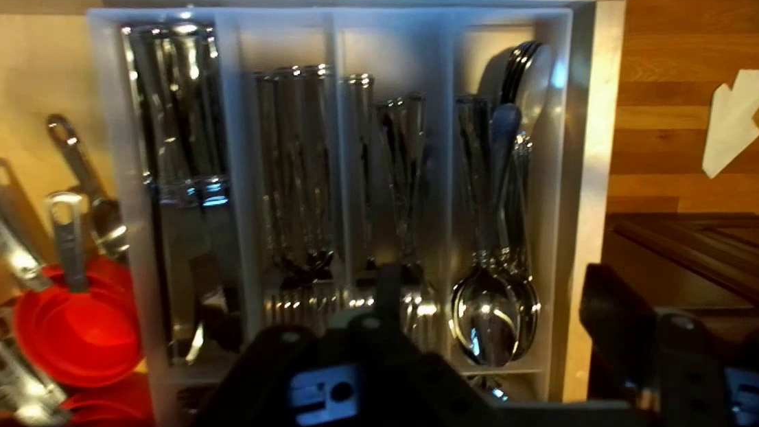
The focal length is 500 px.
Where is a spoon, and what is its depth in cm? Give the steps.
Position in the image: (106, 215)
Opposite edges: (61, 115), (124, 263)
Size in pixels = √((124 − 61)² + (263 − 115)²) = 161 px
True size ≈ 10.7 cm
Distance from the camera = focal length × true size / size in pixels = 500 × 10.7 / 161 = 33.2 cm
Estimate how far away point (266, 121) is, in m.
0.34
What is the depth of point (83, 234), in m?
0.35
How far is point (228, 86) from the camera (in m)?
0.33
